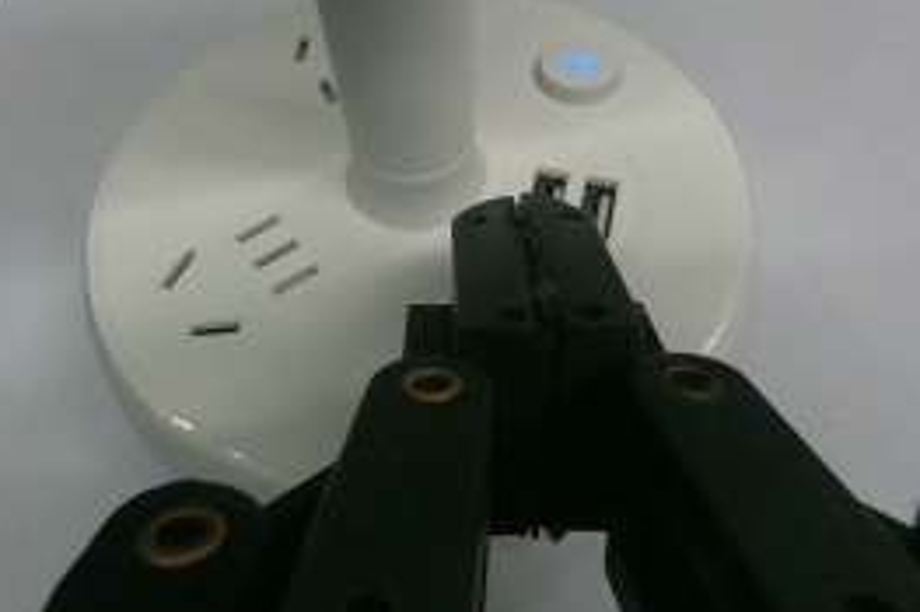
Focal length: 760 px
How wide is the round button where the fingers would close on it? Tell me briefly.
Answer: I'd estimate 1.6 cm.
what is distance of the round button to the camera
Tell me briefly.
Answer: 14.5 cm from the camera.
